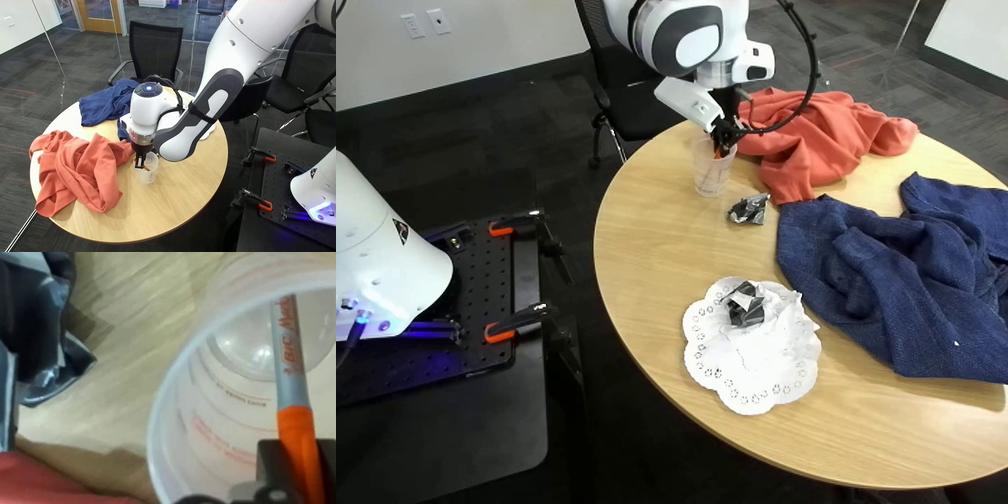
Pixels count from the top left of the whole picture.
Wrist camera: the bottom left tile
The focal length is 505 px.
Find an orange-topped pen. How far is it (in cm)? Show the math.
Pixel: (296, 423)
Endpoints: (277, 421), (313, 416)
Apparent size = √((313 − 277)² + (421 − 416)²) = 36 px
Physical size ≈ 1.2 cm
Distance = focal length × physical size / apparent size = 505 × 1.2 / 36 = 16.8 cm
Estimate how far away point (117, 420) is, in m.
0.254
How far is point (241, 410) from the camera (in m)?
0.213
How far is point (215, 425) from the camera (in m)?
0.192
